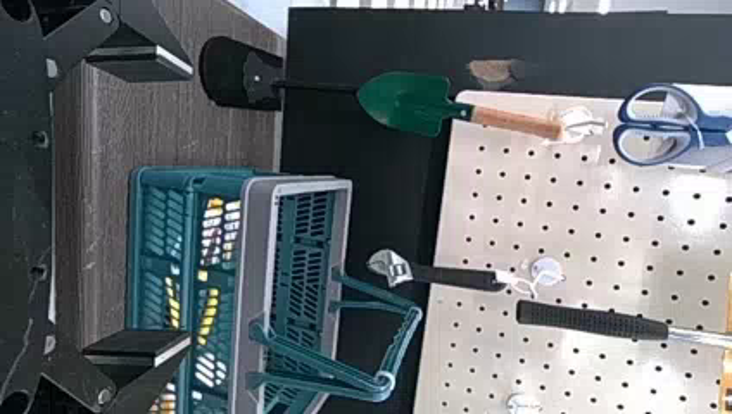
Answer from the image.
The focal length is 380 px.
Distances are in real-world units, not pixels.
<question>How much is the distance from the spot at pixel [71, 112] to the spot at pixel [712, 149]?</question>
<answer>Somewhere around 50.9 centimeters.</answer>
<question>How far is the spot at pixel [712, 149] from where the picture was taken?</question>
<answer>30.2 centimeters or so.</answer>
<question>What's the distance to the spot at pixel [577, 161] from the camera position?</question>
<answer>I'd say 43.5 centimeters.</answer>
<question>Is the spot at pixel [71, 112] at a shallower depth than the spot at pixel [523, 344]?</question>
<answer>yes</answer>
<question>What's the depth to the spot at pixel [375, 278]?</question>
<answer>52.6 centimeters from the camera.</answer>
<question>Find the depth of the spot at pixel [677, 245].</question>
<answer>The camera is 40.9 centimeters from the spot at pixel [677, 245].</answer>
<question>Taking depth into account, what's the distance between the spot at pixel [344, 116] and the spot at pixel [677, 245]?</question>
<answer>approx 42.6 centimeters</answer>
